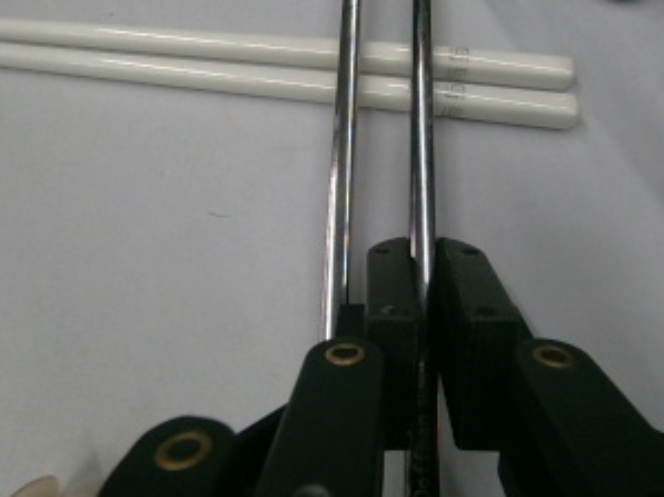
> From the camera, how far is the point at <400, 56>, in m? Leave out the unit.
0.120
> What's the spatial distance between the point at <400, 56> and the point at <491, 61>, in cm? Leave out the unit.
2.6
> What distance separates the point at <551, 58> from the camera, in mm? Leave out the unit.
122
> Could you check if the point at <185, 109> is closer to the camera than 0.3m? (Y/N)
Y
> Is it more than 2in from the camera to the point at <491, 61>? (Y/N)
Y
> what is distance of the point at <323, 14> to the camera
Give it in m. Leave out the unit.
0.139
